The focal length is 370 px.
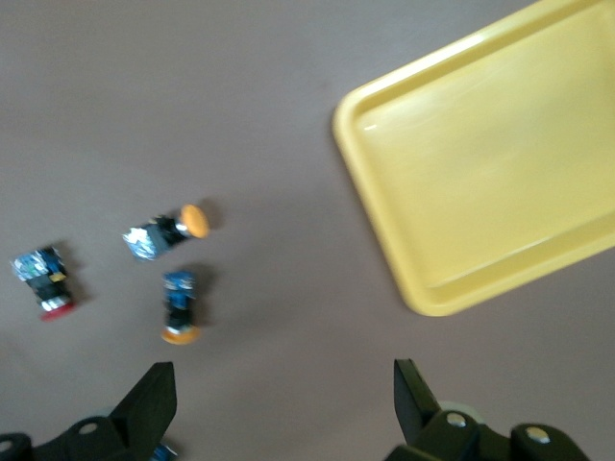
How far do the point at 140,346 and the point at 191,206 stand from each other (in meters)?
0.20

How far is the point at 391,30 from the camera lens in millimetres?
380

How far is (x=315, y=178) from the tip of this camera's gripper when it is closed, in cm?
27.4

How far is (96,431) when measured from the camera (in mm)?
102

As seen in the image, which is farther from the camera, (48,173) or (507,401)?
(507,401)

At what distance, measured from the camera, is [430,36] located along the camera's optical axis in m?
0.38

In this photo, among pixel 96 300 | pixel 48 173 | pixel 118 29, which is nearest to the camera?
pixel 118 29

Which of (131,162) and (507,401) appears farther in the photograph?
(507,401)

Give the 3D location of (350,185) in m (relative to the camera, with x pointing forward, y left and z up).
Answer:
(0.412, -0.045, 0.051)

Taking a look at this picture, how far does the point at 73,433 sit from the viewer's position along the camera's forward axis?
10.1 cm

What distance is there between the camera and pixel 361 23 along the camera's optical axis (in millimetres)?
379

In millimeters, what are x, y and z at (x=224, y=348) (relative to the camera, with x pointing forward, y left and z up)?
(453, 104, -142)

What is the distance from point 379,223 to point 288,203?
10.2cm

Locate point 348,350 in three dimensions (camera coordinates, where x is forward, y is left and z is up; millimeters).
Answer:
(452, -47, -144)

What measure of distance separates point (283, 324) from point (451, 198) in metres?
0.24

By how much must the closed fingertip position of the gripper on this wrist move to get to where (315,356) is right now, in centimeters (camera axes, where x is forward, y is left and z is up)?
(29.1, -1.8, -9.3)

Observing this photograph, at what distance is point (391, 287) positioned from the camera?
1.429ft

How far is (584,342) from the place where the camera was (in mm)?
448

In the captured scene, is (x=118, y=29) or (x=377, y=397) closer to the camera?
(x=118, y=29)

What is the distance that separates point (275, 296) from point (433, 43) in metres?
0.32

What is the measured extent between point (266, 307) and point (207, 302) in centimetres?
7.1

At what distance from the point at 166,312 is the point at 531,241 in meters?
0.44

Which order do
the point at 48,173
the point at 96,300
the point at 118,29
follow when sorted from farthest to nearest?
the point at 96,300 → the point at 48,173 → the point at 118,29

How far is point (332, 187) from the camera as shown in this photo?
1.353ft

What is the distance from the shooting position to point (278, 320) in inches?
17.53

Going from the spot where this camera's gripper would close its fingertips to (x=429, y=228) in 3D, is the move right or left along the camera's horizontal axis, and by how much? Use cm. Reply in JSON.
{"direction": "right", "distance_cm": 14.7}

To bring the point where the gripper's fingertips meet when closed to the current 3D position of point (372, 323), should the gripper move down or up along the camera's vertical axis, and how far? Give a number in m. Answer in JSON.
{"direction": "down", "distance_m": 0.049}
